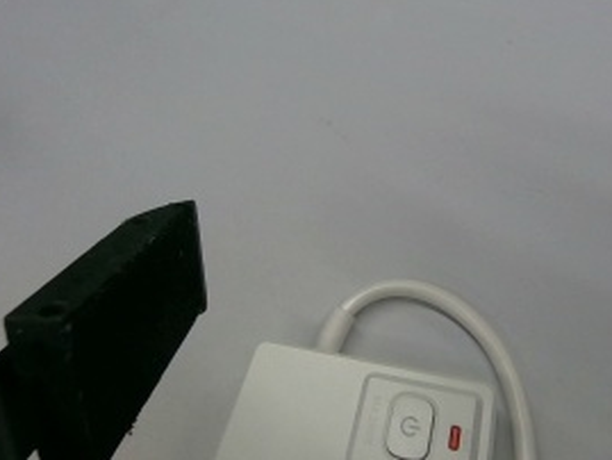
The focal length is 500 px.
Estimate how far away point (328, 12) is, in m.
0.34
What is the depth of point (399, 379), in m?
0.16
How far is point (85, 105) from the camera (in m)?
0.31
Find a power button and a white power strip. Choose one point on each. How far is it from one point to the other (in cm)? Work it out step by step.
Power button: at (410, 411), depth ≈ 15.3 cm
White power strip: at (328, 406), depth ≈ 15.9 cm
Difference across the image ≈ 2.6 cm
Depth difference = 15.9 - 15.3 = 0.6 cm
Total distance = √(difference across the image² + depth difference²) = √(2.6² + 0.6²) = 2.7 cm
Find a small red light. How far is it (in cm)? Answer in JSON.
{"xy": [456, 429], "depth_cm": 14.8}
